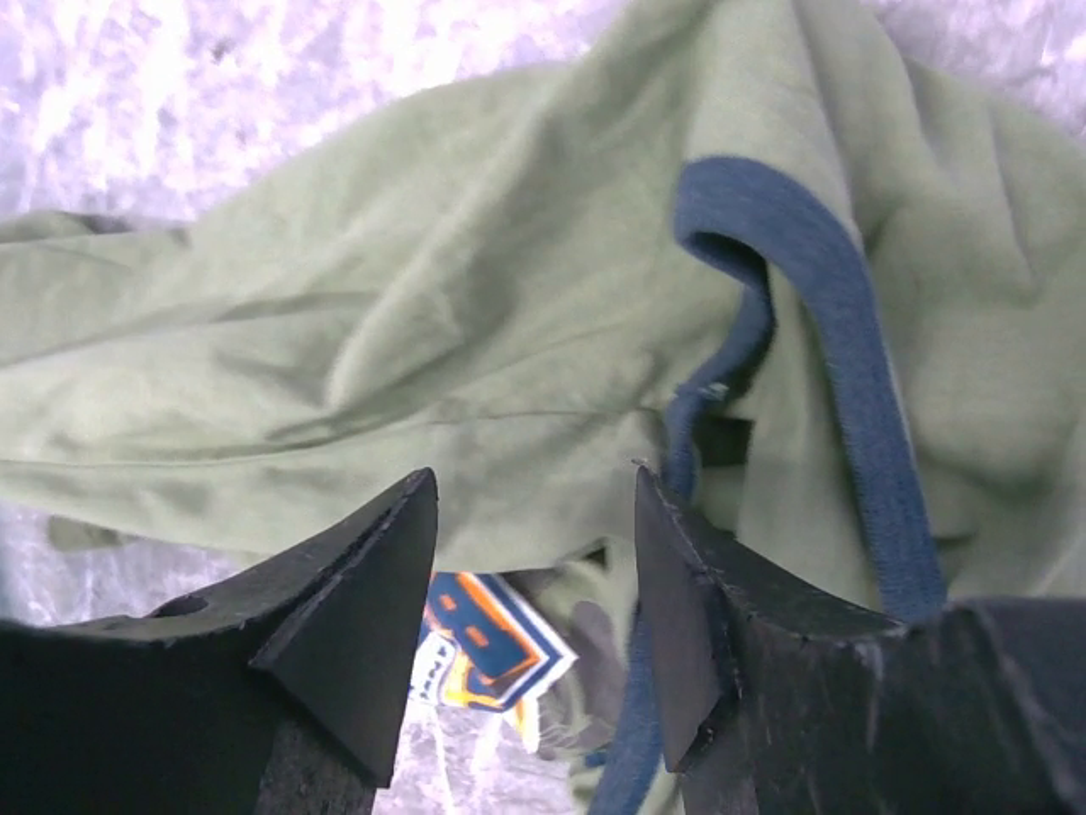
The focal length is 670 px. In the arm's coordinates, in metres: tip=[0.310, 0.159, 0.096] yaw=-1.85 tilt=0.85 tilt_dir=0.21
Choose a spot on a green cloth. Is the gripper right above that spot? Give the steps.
Green cloth: pixel (459, 292)
Spot straight below the gripper: (633, 440)
Error right in the picture ~ -0.054 m
Error up in the picture ~ 0.044 m
Picture right, in the arm's axes = (cos(yaw), sin(yaw)) = (cos(-1.85), sin(-1.85)) = (-0.276, -0.961)
Picture up, in the arm's axes = (-sin(yaw), cos(yaw)) = (0.961, -0.276)
Move = error right * picture right + error up * picture up = -0.054 * (-0.276, -0.961) + 0.044 * (0.961, -0.276) = (0.057, 0.040) m
Goal = tip + move = (0.310, 0.159) + (0.057, 0.040) = (0.367, 0.199) m
Distance to move = sqrt(0.057**2 + 0.040**2) = 0.070 m
Lined up (within 0.02 m)? 0.070 >= 0.02, so no
